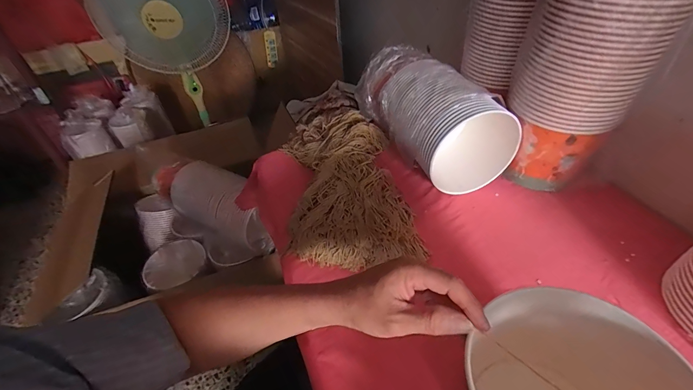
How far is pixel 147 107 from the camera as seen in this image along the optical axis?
1.73m

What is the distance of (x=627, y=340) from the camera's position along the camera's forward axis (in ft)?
0.89

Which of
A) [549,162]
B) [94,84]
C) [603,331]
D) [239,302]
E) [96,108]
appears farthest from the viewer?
[94,84]

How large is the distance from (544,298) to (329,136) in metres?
0.48

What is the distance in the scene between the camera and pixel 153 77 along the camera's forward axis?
188.8cm

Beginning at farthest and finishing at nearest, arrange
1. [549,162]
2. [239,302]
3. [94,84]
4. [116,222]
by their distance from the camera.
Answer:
1. [94,84]
2. [116,222]
3. [549,162]
4. [239,302]

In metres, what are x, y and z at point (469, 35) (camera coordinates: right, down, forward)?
(0.234, -0.305, 0.617)

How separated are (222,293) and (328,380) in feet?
0.55

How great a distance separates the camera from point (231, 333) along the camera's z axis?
0.38 metres

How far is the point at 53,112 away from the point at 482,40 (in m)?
2.04

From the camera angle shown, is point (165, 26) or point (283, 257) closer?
point (283, 257)

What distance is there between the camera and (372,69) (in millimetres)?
735

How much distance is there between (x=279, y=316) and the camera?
356mm

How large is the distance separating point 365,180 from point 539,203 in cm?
31.3

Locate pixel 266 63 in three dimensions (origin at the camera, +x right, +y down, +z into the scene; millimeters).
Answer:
(-572, -940, 2309)

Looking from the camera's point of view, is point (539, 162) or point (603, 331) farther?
point (539, 162)

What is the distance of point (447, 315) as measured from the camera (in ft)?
0.93

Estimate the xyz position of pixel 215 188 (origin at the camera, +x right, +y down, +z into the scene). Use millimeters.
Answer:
(-371, -18, 912)

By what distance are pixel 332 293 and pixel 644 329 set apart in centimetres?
27.2

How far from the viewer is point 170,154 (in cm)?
109.4

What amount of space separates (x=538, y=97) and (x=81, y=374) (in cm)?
61.6

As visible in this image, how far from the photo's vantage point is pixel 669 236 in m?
0.50

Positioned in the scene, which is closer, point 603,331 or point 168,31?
point 603,331
